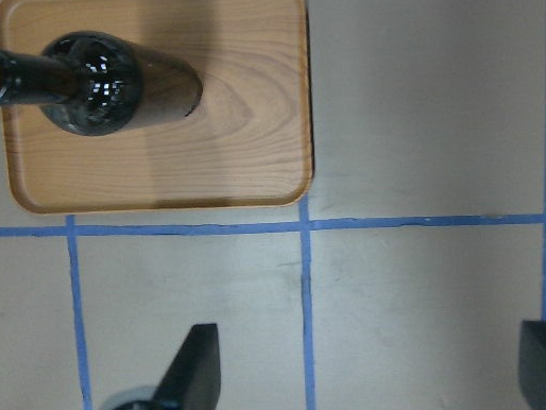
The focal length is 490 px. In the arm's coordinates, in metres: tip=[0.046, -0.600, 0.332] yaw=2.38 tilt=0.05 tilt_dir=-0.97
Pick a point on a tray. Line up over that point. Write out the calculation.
Tray: at (241, 152)
Going straight down, the gripper lands at: (357, 182)
Gap right in the image ≈ -0.116 m
Gap up in the image ≈ 0.032 m
Image right, in the arm's axes = (cos(yaw), sin(yaw)) = (cos(2.38), sin(2.38)) = (-0.724, 0.690)
Image up, in the arm's axes = (-sin(yaw), cos(yaw)) = (-0.690, -0.724)
Move = gap right * image right + gap up * image up = -0.116 * (-0.724, 0.690) + 0.032 * (-0.690, -0.724) = (0.062, -0.103) m
Target = tip + move = (0.046, -0.600) + (0.062, -0.103) = (0.108, -0.703) m
Distance to move = sqrt(0.062^2 + (-0.103)^2) = 0.120 m
Lined up before the move (within 0.02 m)? 0.120 >= 0.02, so no
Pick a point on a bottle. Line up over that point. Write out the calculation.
Bottle: at (97, 83)
Going straight down, the gripper lands at: (357, 182)
Gap right in the image ≈ -0.164 m
Gap up in the image ≈ 0.091 m
Image right, in the arm's axes = (cos(yaw), sin(yaw)) = (cos(2.38), sin(2.38)) = (-0.724, 0.690)
Image up, in the arm's axes = (-sin(yaw), cos(yaw)) = (-0.690, -0.724)
Move = gap right * image right + gap up * image up = -0.164 * (-0.724, 0.690) + 0.091 * (-0.690, -0.724) = (0.056, -0.179) m
Target = tip + move = (0.046, -0.600) + (0.056, -0.179) = (0.102, -0.779) m
Distance to move = sqrt(0.056^2 + (-0.179)^2) = 0.188 m
Lined up before the move (within 0.02 m)? 0.188 >= 0.02, so no
